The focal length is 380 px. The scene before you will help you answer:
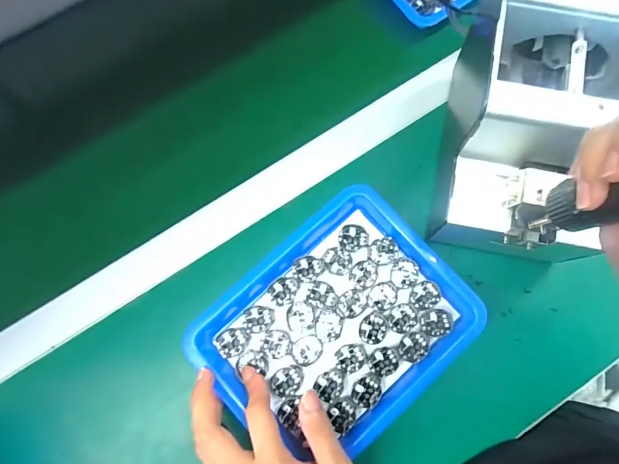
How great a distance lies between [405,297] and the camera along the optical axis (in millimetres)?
334

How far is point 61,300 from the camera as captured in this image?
1.314ft

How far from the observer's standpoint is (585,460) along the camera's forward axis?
28.8cm

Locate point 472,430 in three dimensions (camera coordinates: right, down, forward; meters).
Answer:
(0.143, 0.174, 0.313)

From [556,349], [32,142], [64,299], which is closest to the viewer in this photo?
[556,349]

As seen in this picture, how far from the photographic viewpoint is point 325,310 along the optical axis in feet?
1.123

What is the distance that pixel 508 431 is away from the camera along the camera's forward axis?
0.308 meters

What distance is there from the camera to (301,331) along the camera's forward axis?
341mm

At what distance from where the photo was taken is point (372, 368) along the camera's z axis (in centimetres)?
32.6

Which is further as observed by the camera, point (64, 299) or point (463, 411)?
point (64, 299)

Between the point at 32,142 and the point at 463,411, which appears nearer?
the point at 463,411

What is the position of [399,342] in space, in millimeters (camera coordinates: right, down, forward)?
(80, 98, 326)

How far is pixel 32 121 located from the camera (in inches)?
40.74

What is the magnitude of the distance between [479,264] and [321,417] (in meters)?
0.199

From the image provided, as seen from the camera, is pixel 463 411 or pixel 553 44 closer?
pixel 553 44

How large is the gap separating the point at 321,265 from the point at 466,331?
0.460 ft

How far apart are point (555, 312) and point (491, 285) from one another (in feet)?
0.202

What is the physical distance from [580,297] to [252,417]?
30.2 cm

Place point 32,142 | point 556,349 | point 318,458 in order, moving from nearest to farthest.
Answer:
point 318,458, point 556,349, point 32,142

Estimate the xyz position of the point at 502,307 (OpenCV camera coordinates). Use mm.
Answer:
(180, 71, 335)

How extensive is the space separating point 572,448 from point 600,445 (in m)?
0.039

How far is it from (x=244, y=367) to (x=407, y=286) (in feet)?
0.526

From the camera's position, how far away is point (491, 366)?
32.5 cm
